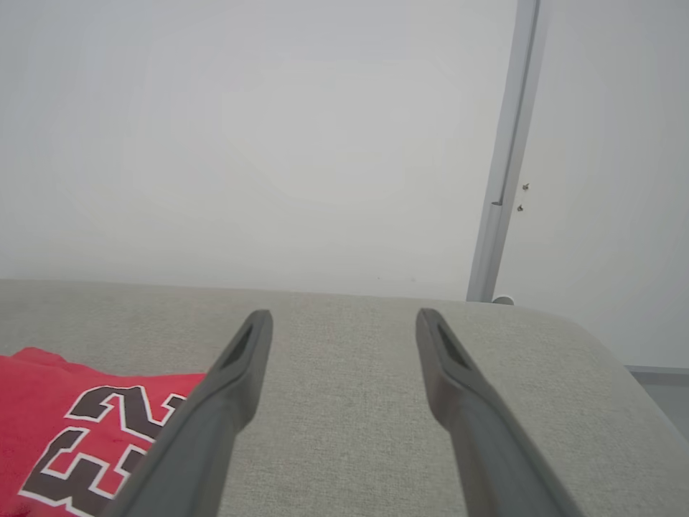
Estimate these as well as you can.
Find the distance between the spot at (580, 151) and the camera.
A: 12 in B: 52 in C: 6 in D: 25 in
D
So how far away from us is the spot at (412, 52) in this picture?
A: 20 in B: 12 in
A
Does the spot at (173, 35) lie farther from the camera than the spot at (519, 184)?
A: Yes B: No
B
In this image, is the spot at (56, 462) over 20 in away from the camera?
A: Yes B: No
B
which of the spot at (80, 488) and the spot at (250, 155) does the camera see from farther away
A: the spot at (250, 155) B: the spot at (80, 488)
A
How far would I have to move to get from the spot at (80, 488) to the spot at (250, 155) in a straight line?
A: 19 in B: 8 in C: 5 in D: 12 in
A
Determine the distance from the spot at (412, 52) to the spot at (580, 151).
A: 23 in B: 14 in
B
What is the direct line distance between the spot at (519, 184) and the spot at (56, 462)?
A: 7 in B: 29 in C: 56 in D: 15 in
B
